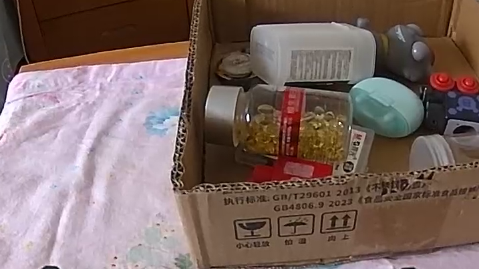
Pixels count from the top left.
* **the container at (x=270, y=123) span across:** 44 millimetres
* **est. distance the cardboard box at (x=386, y=210) to the container at (x=270, y=123):** 89 millimetres
* **the container at (x=270, y=123) size along longest axis:** 92 millimetres
